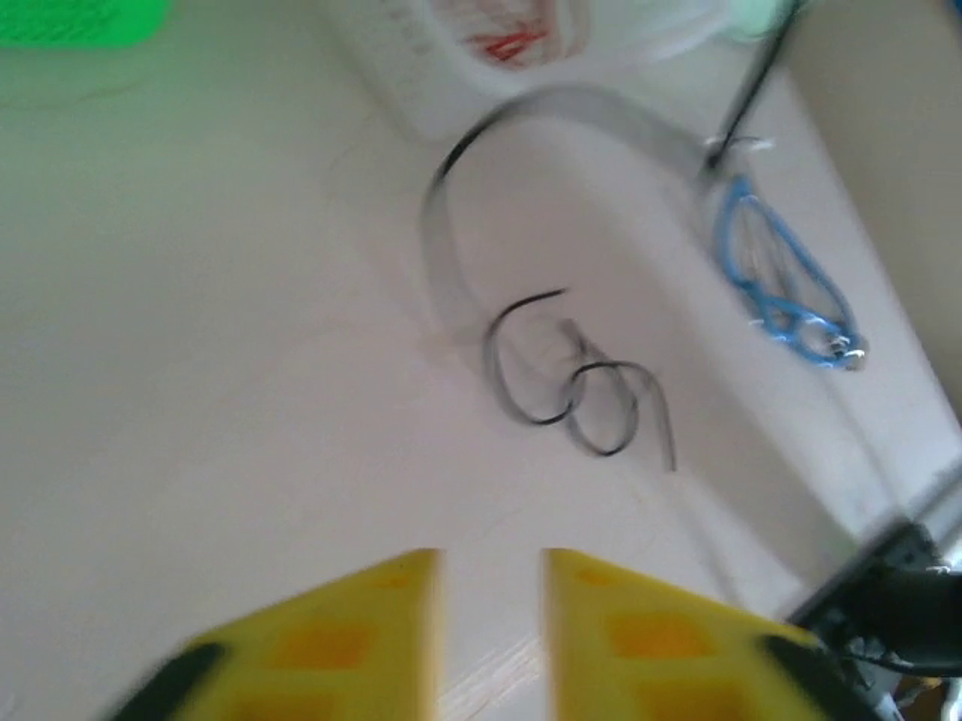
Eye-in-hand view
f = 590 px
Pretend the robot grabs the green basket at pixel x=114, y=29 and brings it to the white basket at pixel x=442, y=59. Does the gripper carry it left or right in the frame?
Right
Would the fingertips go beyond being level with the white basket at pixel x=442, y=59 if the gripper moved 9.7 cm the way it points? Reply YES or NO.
NO
